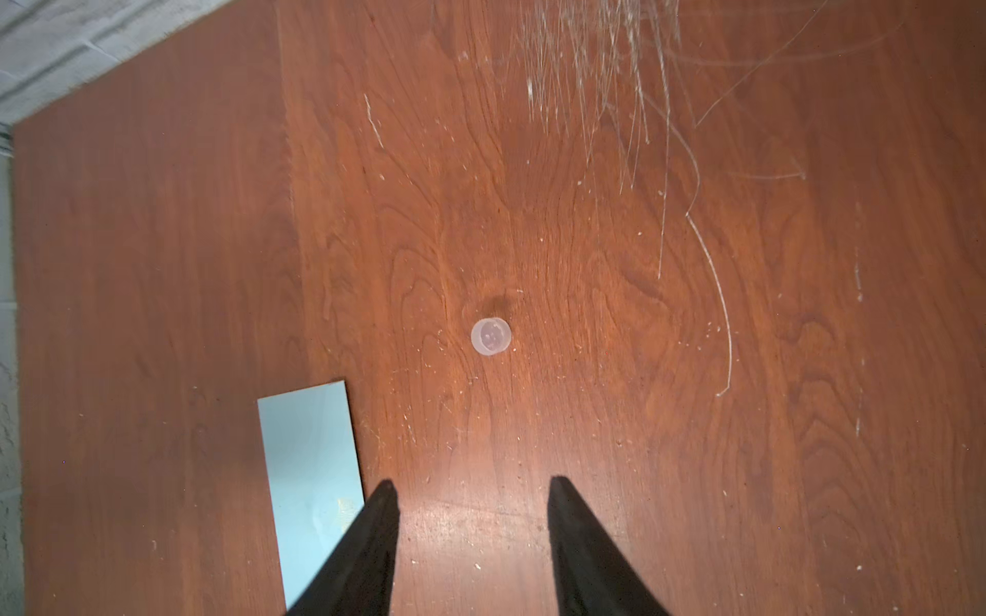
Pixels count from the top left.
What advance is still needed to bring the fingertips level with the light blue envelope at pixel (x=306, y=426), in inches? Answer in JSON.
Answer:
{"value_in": 7.2}
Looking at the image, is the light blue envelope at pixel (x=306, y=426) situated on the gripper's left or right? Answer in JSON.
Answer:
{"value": "left"}
